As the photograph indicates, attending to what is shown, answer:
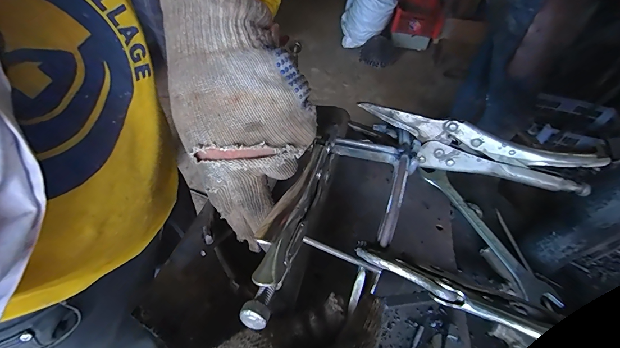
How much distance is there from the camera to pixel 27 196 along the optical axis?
0.591 feet

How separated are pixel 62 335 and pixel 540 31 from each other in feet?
4.28

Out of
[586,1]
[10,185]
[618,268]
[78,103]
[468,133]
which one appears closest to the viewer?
[10,185]

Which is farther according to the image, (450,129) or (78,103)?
(450,129)

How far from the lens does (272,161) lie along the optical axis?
0.21 metres

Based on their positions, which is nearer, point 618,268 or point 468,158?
point 468,158

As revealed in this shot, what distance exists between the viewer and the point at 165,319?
0.27 m

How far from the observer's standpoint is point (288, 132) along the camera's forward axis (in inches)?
8.17

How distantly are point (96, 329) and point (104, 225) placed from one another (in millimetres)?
228

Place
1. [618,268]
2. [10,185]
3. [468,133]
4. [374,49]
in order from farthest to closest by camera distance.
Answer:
[374,49] → [618,268] → [468,133] → [10,185]

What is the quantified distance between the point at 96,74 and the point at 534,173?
357 mm

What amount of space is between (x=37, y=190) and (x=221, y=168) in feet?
0.34

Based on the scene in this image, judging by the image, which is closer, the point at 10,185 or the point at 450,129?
the point at 10,185

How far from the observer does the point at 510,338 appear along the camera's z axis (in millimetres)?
302

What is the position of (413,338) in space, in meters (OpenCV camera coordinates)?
(0.094, 0.150, 0.287)

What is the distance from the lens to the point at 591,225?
11.95 inches

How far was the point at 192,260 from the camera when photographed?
1.020 ft

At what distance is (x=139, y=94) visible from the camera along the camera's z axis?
0.25 meters

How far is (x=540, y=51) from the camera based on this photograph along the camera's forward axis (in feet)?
3.12

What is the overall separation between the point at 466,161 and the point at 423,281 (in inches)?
5.24

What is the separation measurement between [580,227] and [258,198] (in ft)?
1.04

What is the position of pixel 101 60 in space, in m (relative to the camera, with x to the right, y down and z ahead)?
(-0.144, -0.079, 0.220)

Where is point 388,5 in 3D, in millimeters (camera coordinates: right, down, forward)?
(514, -1104, 2076)
